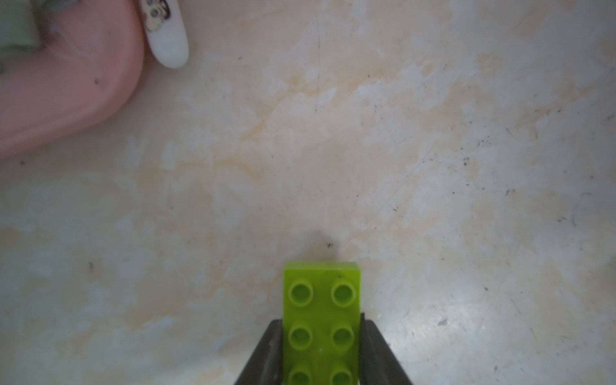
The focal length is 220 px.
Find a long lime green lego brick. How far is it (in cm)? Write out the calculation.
Location: (321, 285)
Edge pixels: (282, 323), (359, 324)
Size in the image = √((359 - 282)² + (324 - 323)²) = 77 px
True size ≈ 2.9 cm
Distance = focal length · true size / size in the image = 220 · 2.9 / 77 = 8.3 cm
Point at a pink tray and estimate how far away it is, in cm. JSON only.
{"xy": [65, 86], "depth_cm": 8.8}
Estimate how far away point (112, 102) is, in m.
0.09
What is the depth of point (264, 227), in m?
0.10
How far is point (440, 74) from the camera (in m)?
0.10
